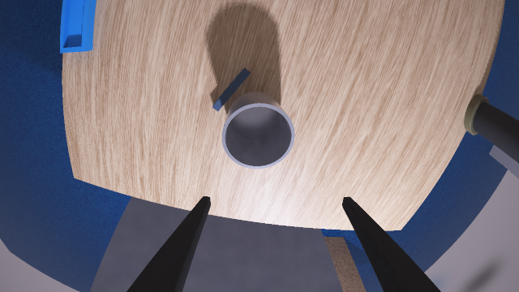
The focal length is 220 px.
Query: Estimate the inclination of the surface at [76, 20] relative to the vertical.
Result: 90°.
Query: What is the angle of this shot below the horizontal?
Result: 61°.
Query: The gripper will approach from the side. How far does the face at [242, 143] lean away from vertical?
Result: 5°.
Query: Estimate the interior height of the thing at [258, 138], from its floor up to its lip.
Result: 2.3 in.
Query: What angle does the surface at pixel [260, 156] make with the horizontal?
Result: 87°.
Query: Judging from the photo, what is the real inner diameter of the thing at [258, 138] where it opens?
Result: 2.7 in.
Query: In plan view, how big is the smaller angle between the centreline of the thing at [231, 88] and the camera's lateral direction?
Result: 48°.
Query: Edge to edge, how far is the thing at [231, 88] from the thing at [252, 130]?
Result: 0.3 in.
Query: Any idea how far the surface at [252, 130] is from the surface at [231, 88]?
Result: 2.5 in.
